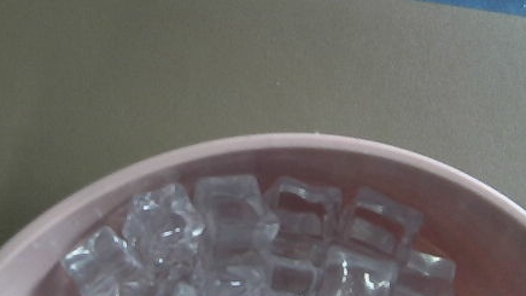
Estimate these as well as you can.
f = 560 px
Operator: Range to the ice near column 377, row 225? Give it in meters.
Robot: 0.188 meters
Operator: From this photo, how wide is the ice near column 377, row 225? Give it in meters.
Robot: 0.018 meters
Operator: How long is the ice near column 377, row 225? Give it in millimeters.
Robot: 26 millimeters
